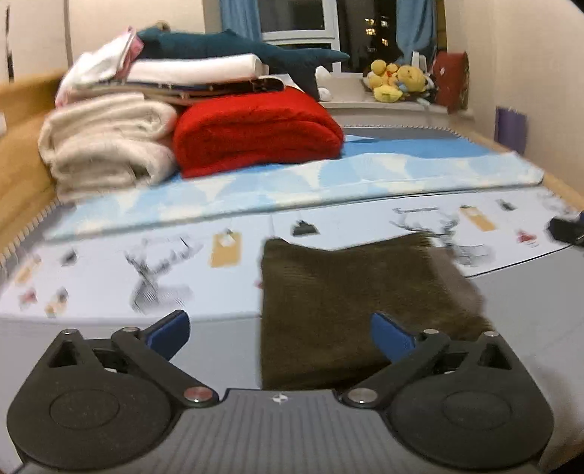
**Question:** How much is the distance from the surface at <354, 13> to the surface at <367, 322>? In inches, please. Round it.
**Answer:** 94

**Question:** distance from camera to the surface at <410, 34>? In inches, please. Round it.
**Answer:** 59

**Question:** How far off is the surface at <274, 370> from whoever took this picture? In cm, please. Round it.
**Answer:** 29

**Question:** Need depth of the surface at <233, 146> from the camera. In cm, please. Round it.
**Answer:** 87

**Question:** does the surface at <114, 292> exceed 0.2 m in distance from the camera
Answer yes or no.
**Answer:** yes

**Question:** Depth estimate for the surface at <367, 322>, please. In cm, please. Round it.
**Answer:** 33

